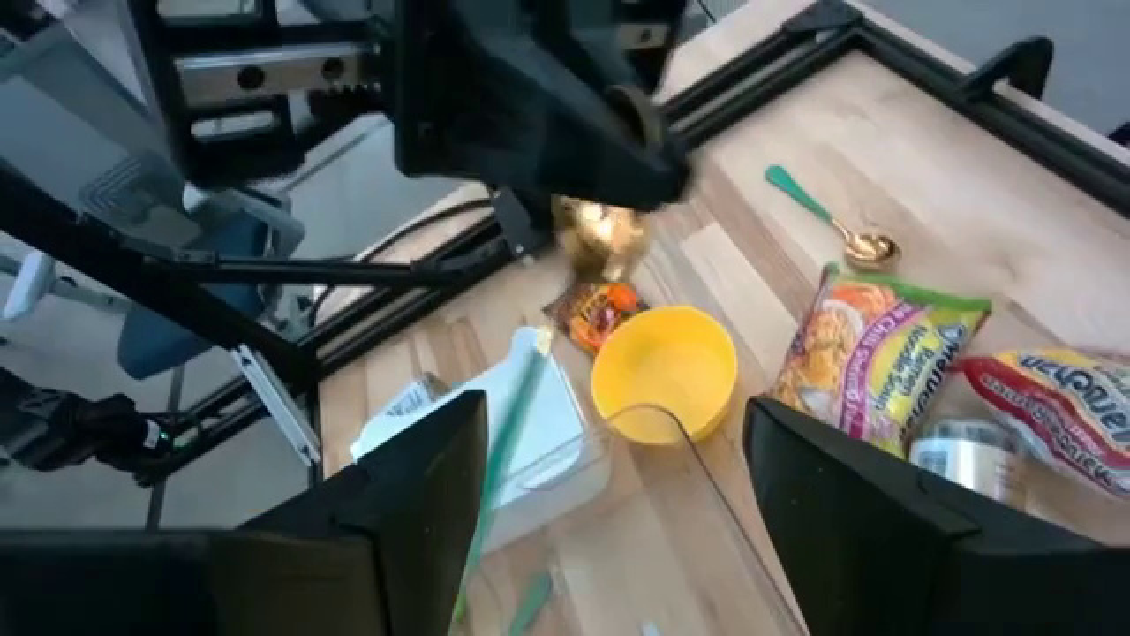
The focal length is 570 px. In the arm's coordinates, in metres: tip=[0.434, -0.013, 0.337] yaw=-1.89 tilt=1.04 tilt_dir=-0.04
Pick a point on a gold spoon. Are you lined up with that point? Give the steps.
Gold spoon: pixel (873, 253)
Where the gripper would land if it went straight down: (813, 635)
Gap right in the image ≈ 0.112 m
Gap up in the image ≈ 0.268 m
Image right, in the arm's axes = (cos(yaw), sin(yaw)) = (cos(-1.89), sin(-1.89)) = (-0.314, -0.949)
Image up, in the arm's axes = (-sin(yaw), cos(yaw)) = (0.949, -0.314)
Move = gap right · image right + gap up · image up = 0.112 · (-0.314, -0.949) + 0.268 · (0.949, -0.314) = (0.219, -0.190) m
Goal = tip + move = (0.434, -0.013) + (0.219, -0.190) = (0.653, -0.203) m
Distance to move = √(0.219² + (-0.190)²) = 0.290 m
Lined up (within 0.02 m)? 0.290 ≥ 0.02, so no
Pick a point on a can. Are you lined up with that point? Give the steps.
Can: pixel (963, 449)
Where the gripper would land if it went straight down: (813, 635)
Gap right in the image ≈ 0.109 m
Gap up in the image ≈ 0.084 m
Image right, in the arm's axes = (cos(yaw), sin(yaw)) = (cos(-1.89), sin(-1.89)) = (-0.314, -0.949)
Image up, in the arm's axes = (-sin(yaw), cos(yaw)) = (0.949, -0.314)
Move = gap right · image right + gap up · image up = 0.109 · (-0.314, -0.949) + 0.084 · (0.949, -0.314) = (0.045, -0.130) m
Goal = tip + move = (0.434, -0.013) + (0.045, -0.130) = (0.479, -0.143) m
Distance to move = √(0.045² + (-0.130)²) = 0.138 m
Lined up (within 0.02 m)? 0.138 ≥ 0.02, so no
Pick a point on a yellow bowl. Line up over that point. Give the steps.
Yellow bowl: pixel (664, 364)
Where the gripper would land if it went straight down: (813, 635)
Gap right in the image ≈ -0.071 m
Gap up in the image ≈ 0.207 m
Image right, in the arm's axes = (cos(yaw), sin(yaw)) = (cos(-1.89), sin(-1.89)) = (-0.314, -0.949)
Image up, in the arm's axes = (-sin(yaw), cos(yaw)) = (0.949, -0.314)
Move = gap right · image right + gap up · image up = -0.071 · (-0.314, -0.949) + 0.207 · (0.949, -0.314) = (0.219, 0.002) m
Goal = tip + move = (0.434, -0.013) + (0.219, 0.002) = (0.653, -0.011) m
Distance to move = √(0.219² + 0.002²) = 0.219 m
Lined up already (within 0.02 m)? 0.219 ≥ 0.02, so no
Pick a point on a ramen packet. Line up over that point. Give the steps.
Ramen packet: pixel (885, 333)
Where the gripper would land if it went straight down: (813, 635)
Gap right in the image ≈ 0.095 m
Gap up in the image ≈ 0.178 m
Image right, in the arm's axes = (cos(yaw), sin(yaw)) = (cos(-1.89), sin(-1.89)) = (-0.314, -0.949)
Image up, in the arm's axes = (-sin(yaw), cos(yaw)) = (0.949, -0.314)
Move = gap right · image right + gap up · image up = 0.095 · (-0.314, -0.949) + 0.178 · (0.949, -0.314) = (0.139, -0.146) m
Goal = tip + move = (0.434, -0.013) + (0.139, -0.146) = (0.573, -0.159) m
Distance to move = √(0.139² + (-0.146)²) = 0.202 m
Lined up already (within 0.02 m)? 0.202 ≥ 0.02, so no
